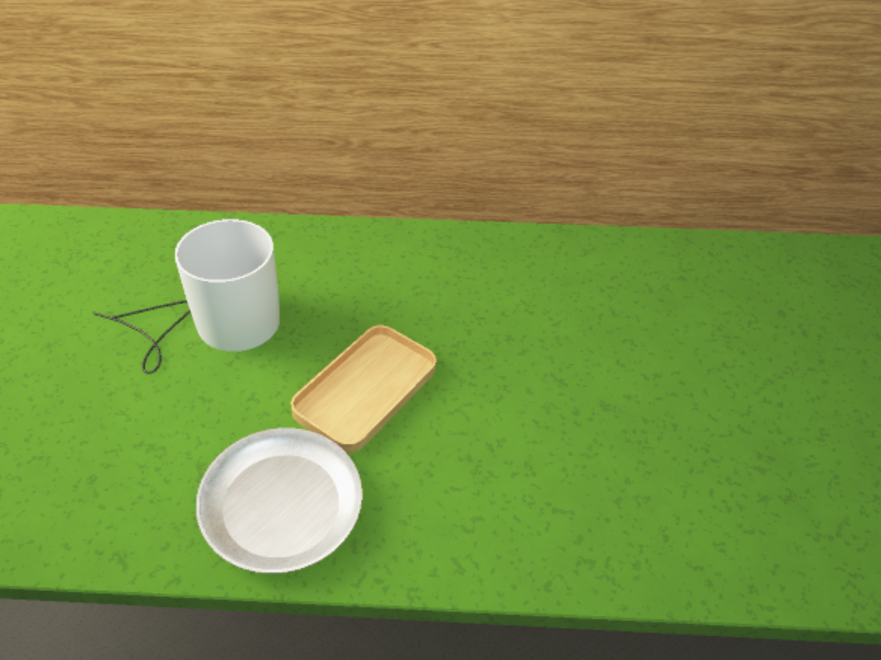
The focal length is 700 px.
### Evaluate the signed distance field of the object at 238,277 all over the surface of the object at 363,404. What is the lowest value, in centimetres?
9.6cm

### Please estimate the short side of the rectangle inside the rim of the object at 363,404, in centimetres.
9.5cm

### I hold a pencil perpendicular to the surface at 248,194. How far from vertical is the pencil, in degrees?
90°

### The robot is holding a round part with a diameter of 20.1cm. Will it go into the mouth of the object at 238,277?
no

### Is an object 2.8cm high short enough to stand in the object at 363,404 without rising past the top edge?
no

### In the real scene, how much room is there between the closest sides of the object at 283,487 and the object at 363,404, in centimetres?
0.5cm

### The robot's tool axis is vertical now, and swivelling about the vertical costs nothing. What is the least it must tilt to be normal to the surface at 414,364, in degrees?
0°

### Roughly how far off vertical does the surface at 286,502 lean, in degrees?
90°

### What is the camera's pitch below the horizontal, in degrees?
46°

